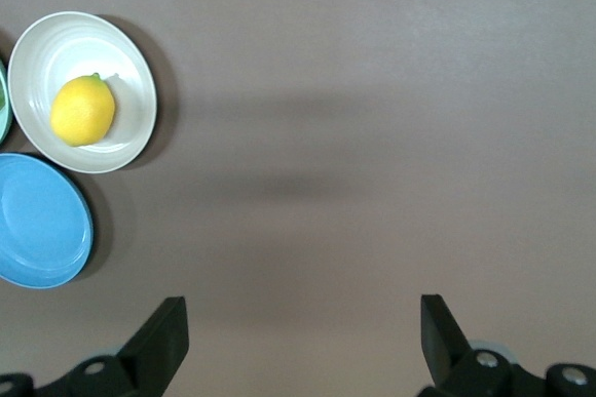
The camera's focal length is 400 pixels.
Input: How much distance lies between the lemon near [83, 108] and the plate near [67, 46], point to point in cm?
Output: roughly 9.9 cm
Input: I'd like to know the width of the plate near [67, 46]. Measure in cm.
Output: roughly 19.6 cm
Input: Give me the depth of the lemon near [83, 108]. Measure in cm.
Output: roughly 45.1 cm
